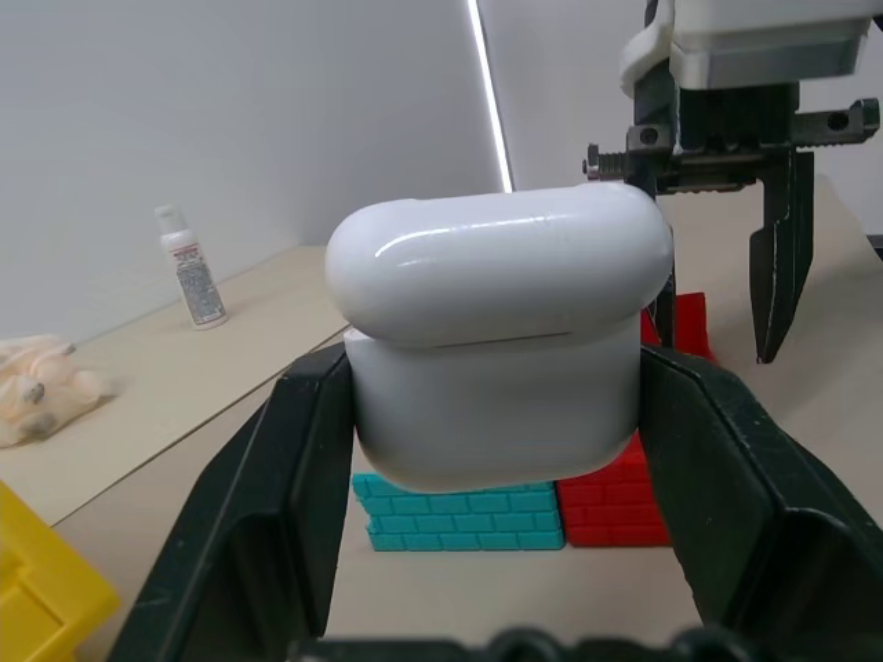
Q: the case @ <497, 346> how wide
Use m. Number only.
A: 0.047
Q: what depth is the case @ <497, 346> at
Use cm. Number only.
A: 8.4
